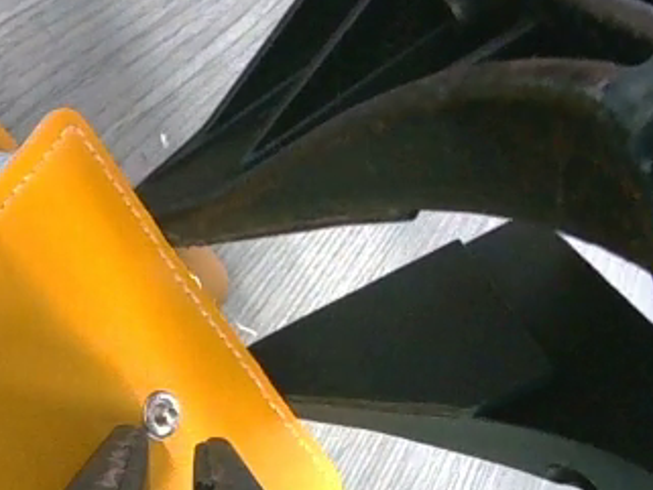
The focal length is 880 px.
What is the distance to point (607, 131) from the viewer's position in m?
0.085

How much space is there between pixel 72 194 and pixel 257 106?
0.153ft

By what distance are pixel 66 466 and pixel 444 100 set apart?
78mm

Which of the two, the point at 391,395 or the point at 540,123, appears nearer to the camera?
the point at 540,123

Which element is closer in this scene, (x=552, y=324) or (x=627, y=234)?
(x=627, y=234)

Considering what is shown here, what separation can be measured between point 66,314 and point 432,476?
0.606ft

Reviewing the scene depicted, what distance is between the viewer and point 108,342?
0.454 feet

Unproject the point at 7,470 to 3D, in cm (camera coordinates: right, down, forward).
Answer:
(-4.8, 3.4, 12.4)

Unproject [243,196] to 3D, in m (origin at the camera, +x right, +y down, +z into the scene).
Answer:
(-0.014, -0.008, 0.146)

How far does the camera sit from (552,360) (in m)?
0.158

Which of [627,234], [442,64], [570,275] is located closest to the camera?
[627,234]

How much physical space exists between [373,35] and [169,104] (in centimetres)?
7.3

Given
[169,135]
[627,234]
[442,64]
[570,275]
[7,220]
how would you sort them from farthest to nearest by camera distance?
[169,135] → [570,275] → [442,64] → [7,220] → [627,234]

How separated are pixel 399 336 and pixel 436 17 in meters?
0.061

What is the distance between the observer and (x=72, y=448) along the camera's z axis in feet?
0.435

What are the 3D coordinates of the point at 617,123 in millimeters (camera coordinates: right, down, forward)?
(25, -10, 84)

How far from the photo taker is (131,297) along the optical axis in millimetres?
142

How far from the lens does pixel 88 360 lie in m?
0.135

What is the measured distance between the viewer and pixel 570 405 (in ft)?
0.490

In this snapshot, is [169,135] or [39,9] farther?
[169,135]

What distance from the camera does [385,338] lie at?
180 mm

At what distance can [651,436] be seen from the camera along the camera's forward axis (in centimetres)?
13.9
